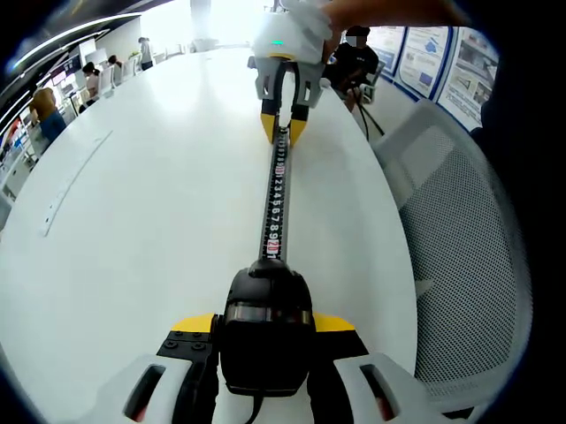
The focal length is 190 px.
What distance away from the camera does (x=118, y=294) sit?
13.7 centimetres

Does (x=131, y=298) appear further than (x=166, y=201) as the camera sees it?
No

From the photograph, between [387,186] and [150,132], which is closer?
[387,186]

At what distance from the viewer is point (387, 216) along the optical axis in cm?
21.5

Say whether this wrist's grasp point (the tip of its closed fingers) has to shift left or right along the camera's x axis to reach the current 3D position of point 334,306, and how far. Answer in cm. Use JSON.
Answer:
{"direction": "right", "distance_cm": 5.5}

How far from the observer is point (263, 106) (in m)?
0.219

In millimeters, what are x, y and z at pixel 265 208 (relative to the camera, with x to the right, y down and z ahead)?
(-6, -16, 195)

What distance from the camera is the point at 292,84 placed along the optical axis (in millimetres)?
450

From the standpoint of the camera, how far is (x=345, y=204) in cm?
21.7

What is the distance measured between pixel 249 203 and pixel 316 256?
91 mm

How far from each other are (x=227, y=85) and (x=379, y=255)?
55.1 centimetres

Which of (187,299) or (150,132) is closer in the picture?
(187,299)

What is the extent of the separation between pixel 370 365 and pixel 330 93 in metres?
0.615

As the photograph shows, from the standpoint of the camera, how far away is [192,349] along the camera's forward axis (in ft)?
0.203

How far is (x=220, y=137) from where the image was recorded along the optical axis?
0.269 m

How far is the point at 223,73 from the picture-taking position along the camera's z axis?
0.502m

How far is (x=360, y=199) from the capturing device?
0.225 metres

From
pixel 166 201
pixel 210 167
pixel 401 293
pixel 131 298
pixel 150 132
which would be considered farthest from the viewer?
pixel 150 132

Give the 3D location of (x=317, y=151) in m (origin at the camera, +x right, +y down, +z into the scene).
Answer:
(0.072, -0.113, 0.267)

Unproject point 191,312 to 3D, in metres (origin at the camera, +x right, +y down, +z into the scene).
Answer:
(-0.071, 0.077, 0.143)

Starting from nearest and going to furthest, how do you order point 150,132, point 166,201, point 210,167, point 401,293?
1. point 401,293
2. point 166,201
3. point 210,167
4. point 150,132

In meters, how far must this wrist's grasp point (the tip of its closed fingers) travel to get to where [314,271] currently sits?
0.069

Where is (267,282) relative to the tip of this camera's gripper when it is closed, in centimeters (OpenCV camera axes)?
(-0.5, -3.2, -3.0)

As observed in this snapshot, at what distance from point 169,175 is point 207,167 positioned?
55 millimetres

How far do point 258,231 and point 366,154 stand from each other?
242 mm

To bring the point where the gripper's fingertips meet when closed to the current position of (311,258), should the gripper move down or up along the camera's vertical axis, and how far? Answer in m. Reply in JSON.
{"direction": "up", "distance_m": 0.026}

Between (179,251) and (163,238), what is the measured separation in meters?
0.027
